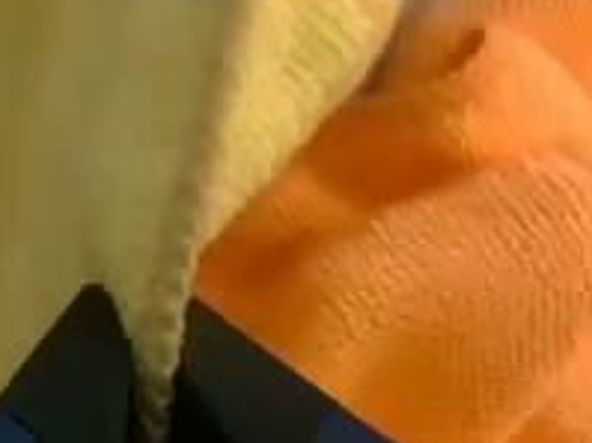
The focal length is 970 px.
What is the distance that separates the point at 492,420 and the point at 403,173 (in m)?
0.041

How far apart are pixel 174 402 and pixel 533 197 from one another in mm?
94

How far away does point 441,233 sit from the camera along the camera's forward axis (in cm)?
16.0

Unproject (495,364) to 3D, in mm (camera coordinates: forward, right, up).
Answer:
(162, 29, -22)

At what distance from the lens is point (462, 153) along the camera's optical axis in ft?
0.549

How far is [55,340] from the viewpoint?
3.41 inches

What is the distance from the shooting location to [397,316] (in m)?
0.157

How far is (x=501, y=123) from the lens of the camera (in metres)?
0.171

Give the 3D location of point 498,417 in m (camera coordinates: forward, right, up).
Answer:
(0.165, 0.030, -0.030)

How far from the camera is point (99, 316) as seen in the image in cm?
9.4

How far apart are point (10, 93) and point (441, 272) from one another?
0.240 ft

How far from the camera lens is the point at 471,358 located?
0.161 m

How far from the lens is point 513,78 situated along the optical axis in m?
0.174

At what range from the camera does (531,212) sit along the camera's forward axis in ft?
0.536

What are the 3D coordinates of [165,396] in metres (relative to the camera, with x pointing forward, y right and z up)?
(0.087, -0.012, -0.016)
